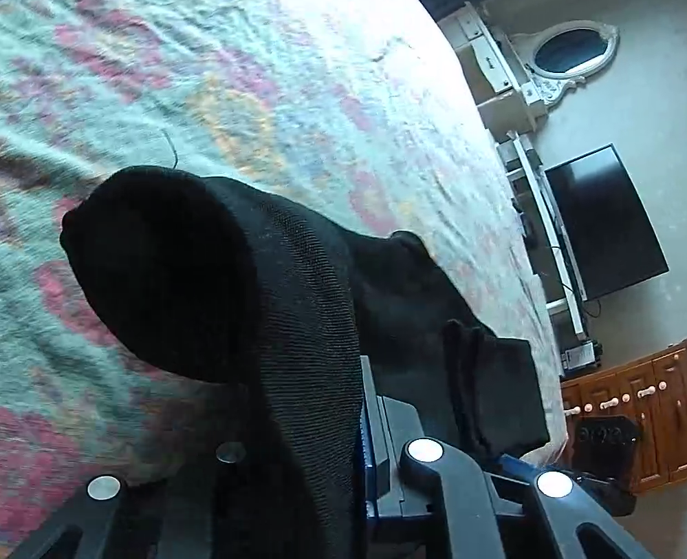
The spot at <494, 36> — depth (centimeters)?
It's roughly 265.7 cm from the lens.

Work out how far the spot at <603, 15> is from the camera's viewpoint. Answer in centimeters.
231.9 cm or so.

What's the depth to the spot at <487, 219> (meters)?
Roughly 0.799 m from the viewpoint.

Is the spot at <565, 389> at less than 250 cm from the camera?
Yes.

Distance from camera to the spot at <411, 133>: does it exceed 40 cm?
Yes.

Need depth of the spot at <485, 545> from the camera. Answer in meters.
Close to 0.057 m.

